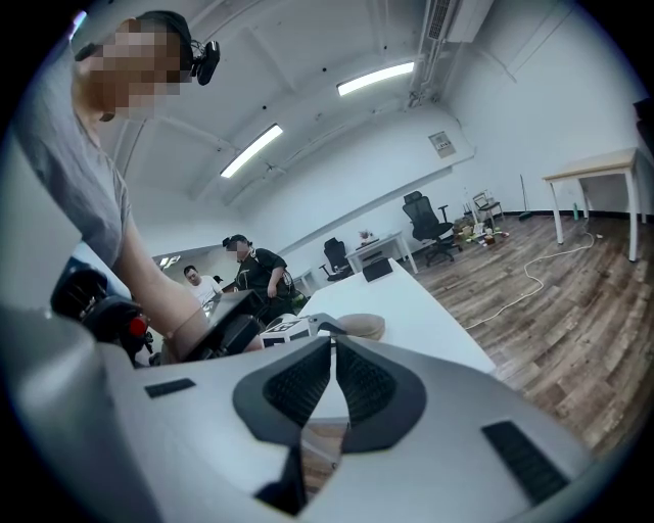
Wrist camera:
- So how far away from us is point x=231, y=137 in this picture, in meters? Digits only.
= 1.797
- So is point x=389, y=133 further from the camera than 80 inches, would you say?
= Yes
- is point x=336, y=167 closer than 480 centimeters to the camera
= Yes
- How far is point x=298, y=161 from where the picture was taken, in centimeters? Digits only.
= 302.2
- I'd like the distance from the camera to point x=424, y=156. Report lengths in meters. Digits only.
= 2.487
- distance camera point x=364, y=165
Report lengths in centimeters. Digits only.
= 278.3
